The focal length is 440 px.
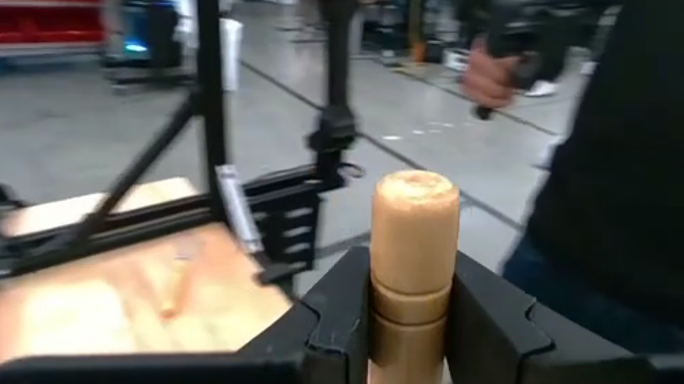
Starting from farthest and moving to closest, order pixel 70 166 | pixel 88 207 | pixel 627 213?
pixel 70 166 > pixel 88 207 > pixel 627 213

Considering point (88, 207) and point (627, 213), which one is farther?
point (88, 207)

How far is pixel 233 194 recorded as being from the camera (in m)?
0.75

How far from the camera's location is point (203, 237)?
754mm

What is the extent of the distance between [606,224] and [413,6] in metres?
5.73

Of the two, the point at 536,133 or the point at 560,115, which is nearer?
the point at 536,133

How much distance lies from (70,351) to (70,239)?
19.6cm

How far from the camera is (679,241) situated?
0.55 meters

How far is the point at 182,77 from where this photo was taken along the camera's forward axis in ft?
13.62

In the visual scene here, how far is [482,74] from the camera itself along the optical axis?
555 mm

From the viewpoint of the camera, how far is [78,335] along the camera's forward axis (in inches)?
21.91

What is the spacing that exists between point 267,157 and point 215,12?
236.7cm

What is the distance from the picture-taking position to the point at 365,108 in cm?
408.6

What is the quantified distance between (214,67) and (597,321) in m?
0.71

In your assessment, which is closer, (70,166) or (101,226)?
(101,226)

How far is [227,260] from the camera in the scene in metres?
0.71

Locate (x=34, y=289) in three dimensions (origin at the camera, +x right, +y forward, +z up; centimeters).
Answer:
(-41.6, 61.7, -13.2)

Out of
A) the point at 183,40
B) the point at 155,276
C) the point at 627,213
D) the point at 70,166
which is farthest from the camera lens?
the point at 183,40

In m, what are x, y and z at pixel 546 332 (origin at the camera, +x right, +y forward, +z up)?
(0.030, 0.062, -0.020)

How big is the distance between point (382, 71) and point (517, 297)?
545.2 cm

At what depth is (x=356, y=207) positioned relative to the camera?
253.2 centimetres

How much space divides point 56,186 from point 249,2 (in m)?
4.26

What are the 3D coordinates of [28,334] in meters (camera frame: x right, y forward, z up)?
(-0.379, 0.550, -0.172)
